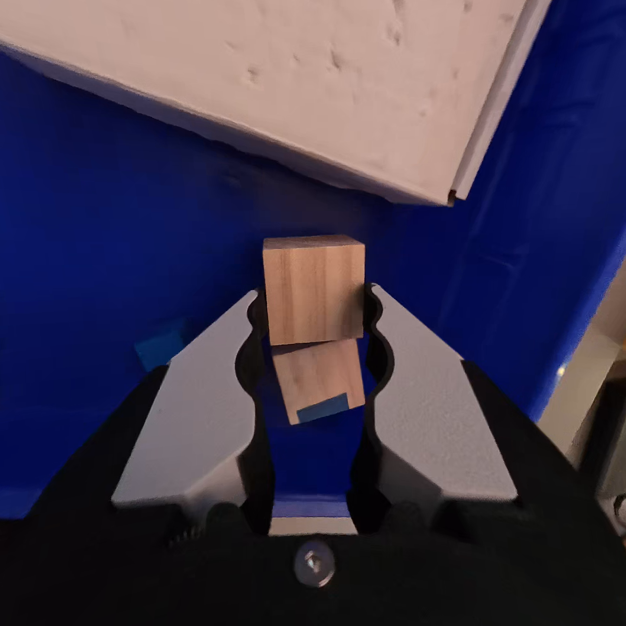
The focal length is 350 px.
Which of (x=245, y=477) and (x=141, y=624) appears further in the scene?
(x=245, y=477)

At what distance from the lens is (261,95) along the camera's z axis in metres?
0.106

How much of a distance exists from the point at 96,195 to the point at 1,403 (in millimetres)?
116

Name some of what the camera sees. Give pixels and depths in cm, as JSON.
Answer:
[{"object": "plain wooden cube", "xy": [314, 289], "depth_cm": 13.5}, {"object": "blue cube", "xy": [162, 343], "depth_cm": 15.9}, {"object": "closed white mailer box", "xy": [263, 30], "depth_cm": 10.1}, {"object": "blue bin", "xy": [83, 264], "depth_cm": 16.2}]

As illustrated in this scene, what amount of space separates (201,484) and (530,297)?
110 millimetres

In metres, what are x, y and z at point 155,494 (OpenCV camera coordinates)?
(-0.028, 0.033, 0.063)

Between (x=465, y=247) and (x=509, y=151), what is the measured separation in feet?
0.120

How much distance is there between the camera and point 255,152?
146mm

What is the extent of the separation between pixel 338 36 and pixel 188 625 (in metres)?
0.137

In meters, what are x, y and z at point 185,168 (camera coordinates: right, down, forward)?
(-0.056, -0.063, 0.156)

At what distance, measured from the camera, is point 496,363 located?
12.2 cm

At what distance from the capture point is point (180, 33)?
0.097 metres

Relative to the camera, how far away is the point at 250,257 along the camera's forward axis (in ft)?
0.574

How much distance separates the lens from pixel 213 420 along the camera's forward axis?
0.077 metres

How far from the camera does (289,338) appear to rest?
0.139m

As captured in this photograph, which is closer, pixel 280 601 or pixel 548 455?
pixel 280 601

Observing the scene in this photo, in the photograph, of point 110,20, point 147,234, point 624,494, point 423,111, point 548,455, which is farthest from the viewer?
point 624,494

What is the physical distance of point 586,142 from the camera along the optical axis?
103 millimetres
